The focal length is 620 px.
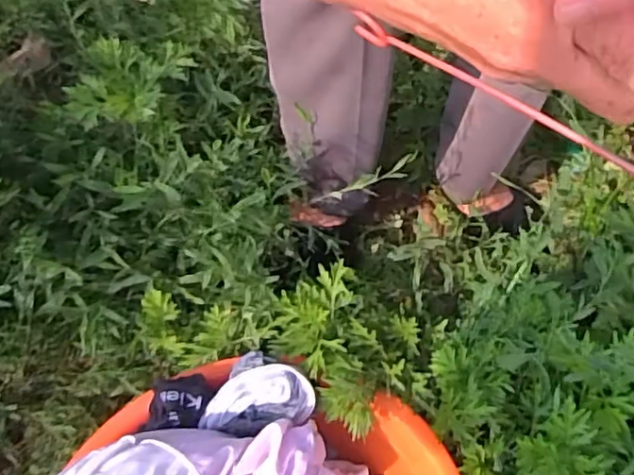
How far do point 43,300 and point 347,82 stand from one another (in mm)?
356

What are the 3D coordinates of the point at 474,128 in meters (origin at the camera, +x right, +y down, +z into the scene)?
(0.173, -0.118, 0.662)

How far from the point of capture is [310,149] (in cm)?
64.7

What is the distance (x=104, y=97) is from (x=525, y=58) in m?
0.62

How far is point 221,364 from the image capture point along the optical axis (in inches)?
22.88

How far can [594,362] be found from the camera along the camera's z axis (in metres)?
0.49

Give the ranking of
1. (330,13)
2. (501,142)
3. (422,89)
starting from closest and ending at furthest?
1. (330,13)
2. (501,142)
3. (422,89)

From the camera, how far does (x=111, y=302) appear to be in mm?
661

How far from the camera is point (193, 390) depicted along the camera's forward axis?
1.804 feet

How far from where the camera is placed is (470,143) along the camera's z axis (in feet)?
2.22

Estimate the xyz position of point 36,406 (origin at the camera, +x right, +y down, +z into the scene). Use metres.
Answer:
(-0.282, 0.174, 0.680)

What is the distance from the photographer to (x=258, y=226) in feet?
2.08

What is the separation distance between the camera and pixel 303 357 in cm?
55.7

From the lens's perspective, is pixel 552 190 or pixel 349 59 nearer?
pixel 349 59

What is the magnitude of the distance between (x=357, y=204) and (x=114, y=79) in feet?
0.96

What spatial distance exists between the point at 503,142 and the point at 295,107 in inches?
8.88

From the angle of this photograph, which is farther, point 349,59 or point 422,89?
point 422,89

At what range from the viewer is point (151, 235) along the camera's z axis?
0.71m

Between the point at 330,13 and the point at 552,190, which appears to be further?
the point at 552,190

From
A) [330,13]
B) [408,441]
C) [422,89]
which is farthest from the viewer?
[422,89]

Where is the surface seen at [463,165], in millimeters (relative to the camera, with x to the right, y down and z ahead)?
(173, -83, 709)

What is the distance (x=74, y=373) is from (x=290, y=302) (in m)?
0.25

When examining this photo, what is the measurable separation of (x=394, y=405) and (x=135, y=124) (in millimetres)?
401
